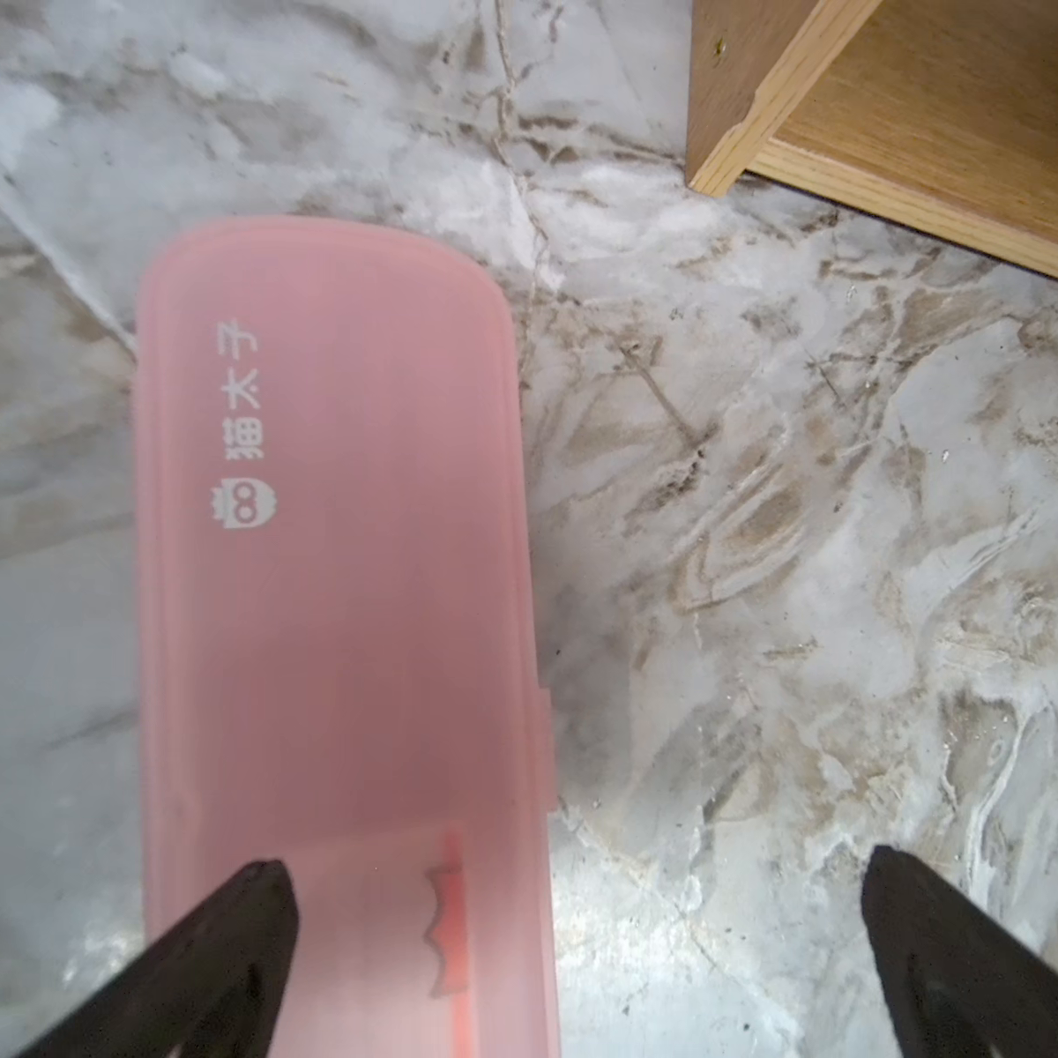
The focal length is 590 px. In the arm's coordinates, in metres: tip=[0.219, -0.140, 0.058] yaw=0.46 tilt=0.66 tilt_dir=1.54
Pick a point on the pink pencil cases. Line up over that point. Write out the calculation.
Pink pencil cases: pixel (339, 596)
Where the gripper would land: (527, 819)
Gap right in the picture ≈ -0.038 m
Gap up in the picture ≈ 0.045 m
Picture right, in the arm's axes = (cos(yaw), sin(yaw)) = (cos(0.46), sin(0.46)) = (0.896, 0.444)
Picture up, in the arm's axes = (-sin(yaw), cos(yaw)) = (-0.444, 0.896)
Move = gap right · picture right + gap up · picture up = -0.038 · (0.896, 0.444) + 0.045 · (-0.444, 0.896) = (-0.054, 0.023) m
Goal = tip + move = (0.219, -0.140) + (-0.054, 0.023) = (0.165, -0.117) m
Length of the move = √((-0.054)² + 0.023²) = 0.059 m
Lined up to begin with (within 0.02 m)? 0.059 ≥ 0.02, so no
